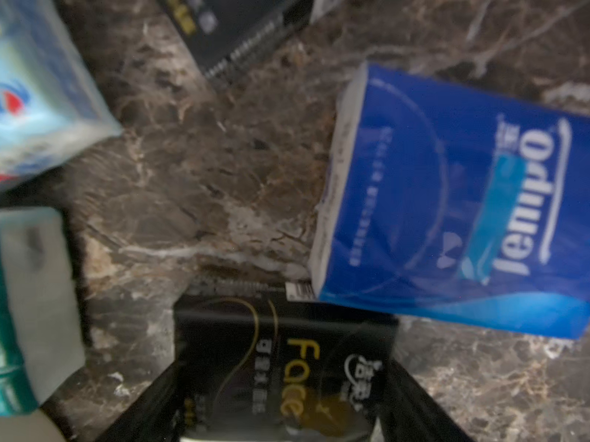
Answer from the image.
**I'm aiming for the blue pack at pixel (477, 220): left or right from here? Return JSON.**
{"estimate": "right"}

